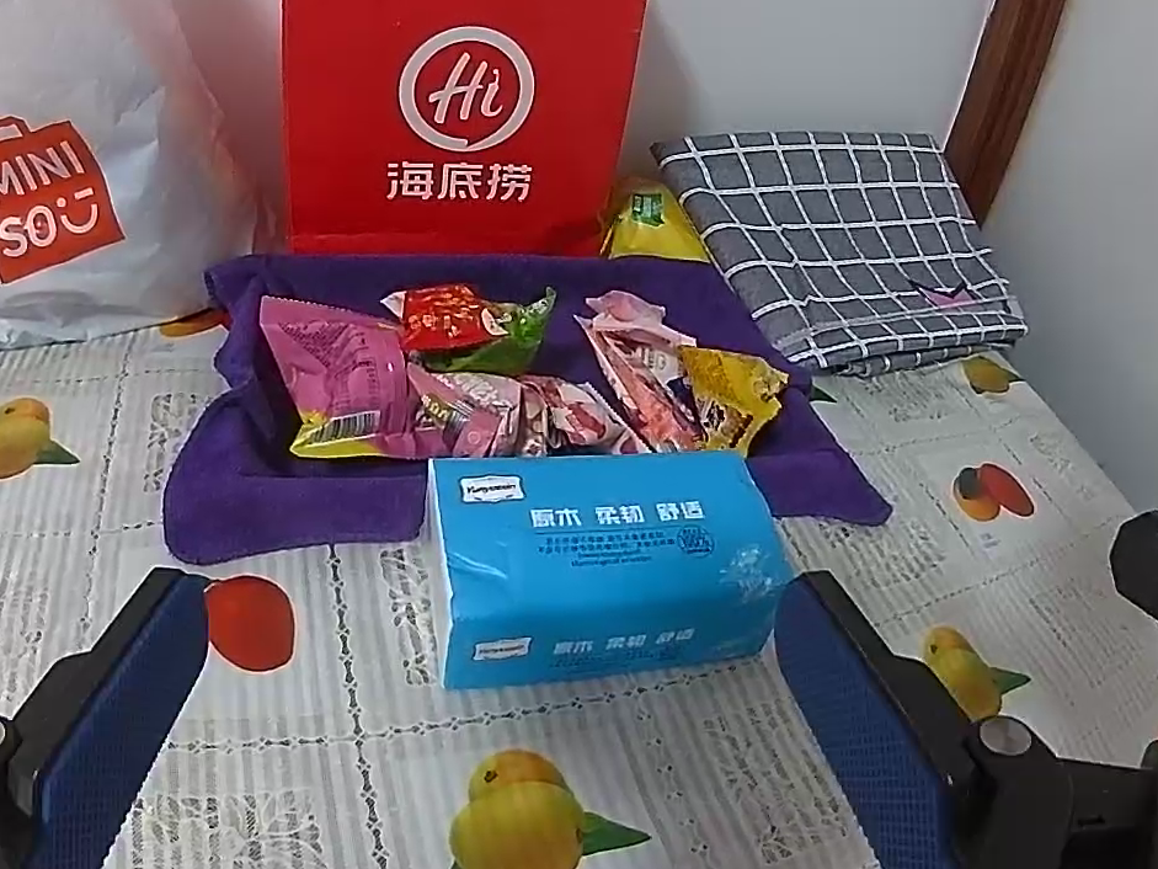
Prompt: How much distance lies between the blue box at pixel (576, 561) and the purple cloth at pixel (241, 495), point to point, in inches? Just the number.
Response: 6.2

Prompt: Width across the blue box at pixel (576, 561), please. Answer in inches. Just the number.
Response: 3.9

